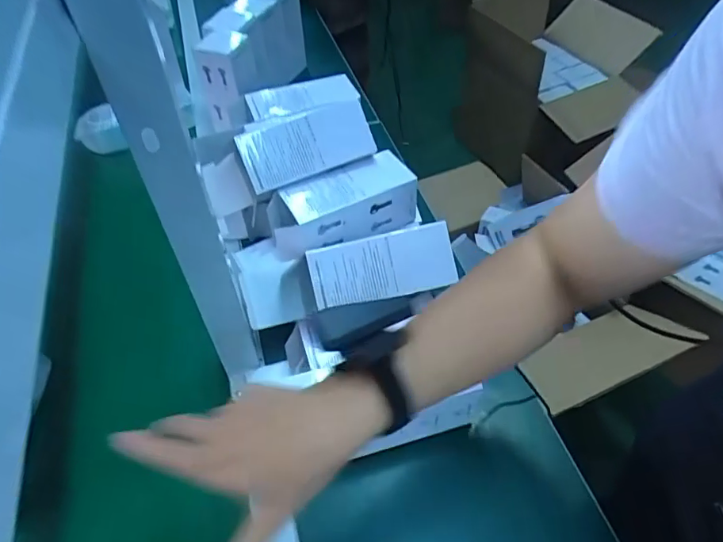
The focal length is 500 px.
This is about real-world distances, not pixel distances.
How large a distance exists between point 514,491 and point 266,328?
1.104 ft

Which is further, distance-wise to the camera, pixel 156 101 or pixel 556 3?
pixel 556 3

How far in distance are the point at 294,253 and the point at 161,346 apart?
0.180 meters

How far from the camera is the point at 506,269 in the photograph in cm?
38.5

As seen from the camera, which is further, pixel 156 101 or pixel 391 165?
pixel 391 165

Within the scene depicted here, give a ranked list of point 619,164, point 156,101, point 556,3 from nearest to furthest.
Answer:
1. point 619,164
2. point 156,101
3. point 556,3

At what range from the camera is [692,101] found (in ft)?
0.801

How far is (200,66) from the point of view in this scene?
0.769 metres

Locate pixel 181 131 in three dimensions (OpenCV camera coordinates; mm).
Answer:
(-130, -101, 363)

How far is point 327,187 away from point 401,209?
103mm

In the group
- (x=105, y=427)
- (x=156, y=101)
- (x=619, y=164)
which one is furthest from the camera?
(x=105, y=427)

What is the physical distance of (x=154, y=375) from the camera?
54.3 cm

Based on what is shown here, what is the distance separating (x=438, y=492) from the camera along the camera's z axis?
0.560 meters

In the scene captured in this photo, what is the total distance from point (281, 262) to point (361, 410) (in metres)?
0.303

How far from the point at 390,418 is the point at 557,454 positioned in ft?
1.065

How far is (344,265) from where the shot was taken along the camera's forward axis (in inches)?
21.24

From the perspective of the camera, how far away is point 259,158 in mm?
575

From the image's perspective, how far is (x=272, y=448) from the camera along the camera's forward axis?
330 mm

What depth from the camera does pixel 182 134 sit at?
36.6cm

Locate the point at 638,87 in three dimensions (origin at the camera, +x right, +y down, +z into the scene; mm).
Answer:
(974, -645, 1771)

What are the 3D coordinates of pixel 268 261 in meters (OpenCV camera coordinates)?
(-0.113, -0.011, 0.614)

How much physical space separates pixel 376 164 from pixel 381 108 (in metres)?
0.962

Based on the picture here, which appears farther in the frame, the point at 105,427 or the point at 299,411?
the point at 105,427
